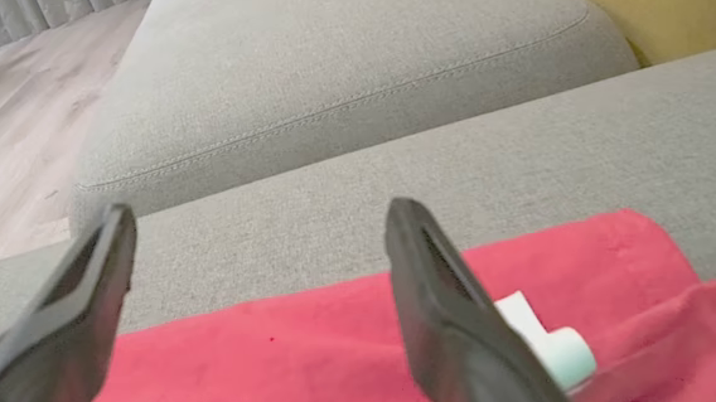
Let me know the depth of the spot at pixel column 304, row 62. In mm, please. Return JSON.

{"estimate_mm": 601}

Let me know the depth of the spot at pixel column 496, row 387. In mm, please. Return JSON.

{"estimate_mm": 77}

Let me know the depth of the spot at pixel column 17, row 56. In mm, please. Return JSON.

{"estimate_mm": 3055}

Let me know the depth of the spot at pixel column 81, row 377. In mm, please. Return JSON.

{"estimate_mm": 78}

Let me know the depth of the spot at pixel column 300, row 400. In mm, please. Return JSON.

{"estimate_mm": 206}

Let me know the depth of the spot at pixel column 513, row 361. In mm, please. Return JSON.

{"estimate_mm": 80}

